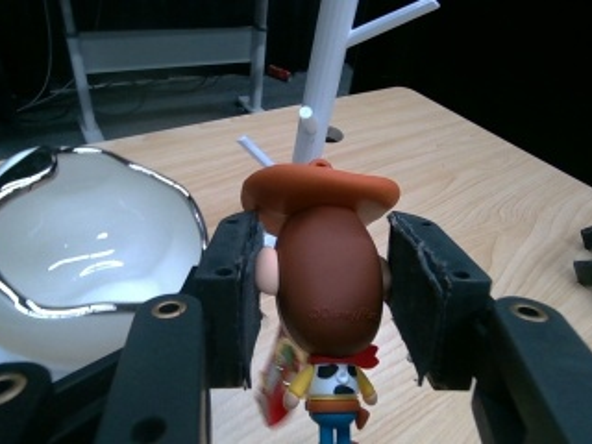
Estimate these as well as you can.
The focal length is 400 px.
Depth of the spot at pixel column 302, row 86 from the viewer? No need to be exact.
about 2.40 m
How far away does the spot at pixel column 185, row 108 sit from the point where this was shot? No need to be exact.
about 1.94 m
What is the depth value of the spot at pixel column 124, row 328? No need to be exact.
about 0.20 m
